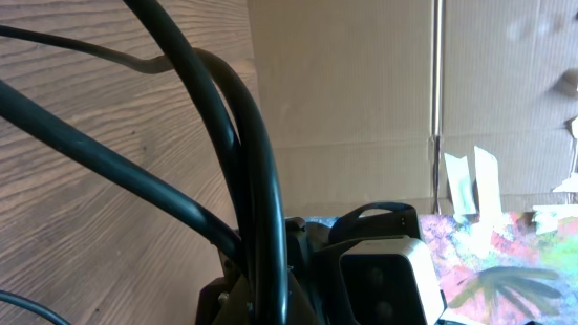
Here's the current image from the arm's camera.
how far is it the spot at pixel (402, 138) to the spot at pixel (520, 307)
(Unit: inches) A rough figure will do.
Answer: About 25 in apart.
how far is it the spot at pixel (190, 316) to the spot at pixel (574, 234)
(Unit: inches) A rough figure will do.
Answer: About 39 in apart.
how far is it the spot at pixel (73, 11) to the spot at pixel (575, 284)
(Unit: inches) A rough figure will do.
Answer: About 50 in apart.
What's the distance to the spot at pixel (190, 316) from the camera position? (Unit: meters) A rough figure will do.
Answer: The depth is 0.48 m.
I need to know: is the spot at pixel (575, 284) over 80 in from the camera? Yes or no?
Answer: No.
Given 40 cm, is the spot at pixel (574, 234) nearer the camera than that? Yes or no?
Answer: No.
